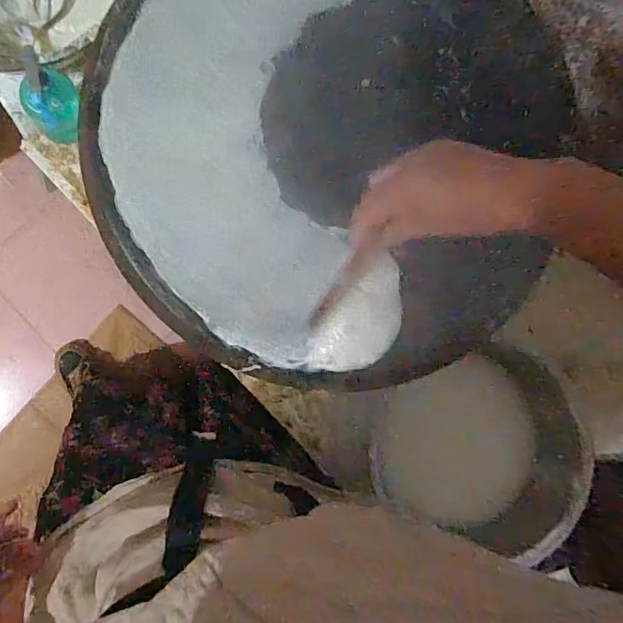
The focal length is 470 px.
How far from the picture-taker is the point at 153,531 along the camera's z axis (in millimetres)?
456

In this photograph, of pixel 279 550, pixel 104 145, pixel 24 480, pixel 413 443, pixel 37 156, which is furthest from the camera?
pixel 24 480

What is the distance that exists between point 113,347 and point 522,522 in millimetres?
1103

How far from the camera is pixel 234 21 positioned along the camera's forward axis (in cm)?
45.5

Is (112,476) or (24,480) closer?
(112,476)

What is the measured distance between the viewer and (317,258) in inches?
19.38

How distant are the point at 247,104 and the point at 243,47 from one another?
6.0cm

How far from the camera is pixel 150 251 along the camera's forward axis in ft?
1.470

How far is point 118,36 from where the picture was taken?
0.428 meters

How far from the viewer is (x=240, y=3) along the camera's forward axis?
456 millimetres

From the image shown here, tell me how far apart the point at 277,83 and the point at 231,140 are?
0.077m

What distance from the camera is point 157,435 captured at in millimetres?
741

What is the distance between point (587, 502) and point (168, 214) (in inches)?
18.07

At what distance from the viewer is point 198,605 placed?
0.336 meters

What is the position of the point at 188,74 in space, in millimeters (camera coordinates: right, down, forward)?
(-130, -250, 451)

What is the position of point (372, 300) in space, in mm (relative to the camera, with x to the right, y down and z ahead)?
(55, -15, 483)

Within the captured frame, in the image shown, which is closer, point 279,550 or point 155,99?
point 279,550

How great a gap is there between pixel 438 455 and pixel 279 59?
0.464 metres

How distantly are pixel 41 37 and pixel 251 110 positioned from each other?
19.45 inches

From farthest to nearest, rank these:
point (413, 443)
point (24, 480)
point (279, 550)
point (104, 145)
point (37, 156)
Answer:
point (24, 480), point (37, 156), point (413, 443), point (104, 145), point (279, 550)

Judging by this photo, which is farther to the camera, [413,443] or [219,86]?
[413,443]

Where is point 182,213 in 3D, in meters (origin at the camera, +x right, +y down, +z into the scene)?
(-0.136, -0.104, 0.461)

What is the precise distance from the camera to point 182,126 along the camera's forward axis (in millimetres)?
456
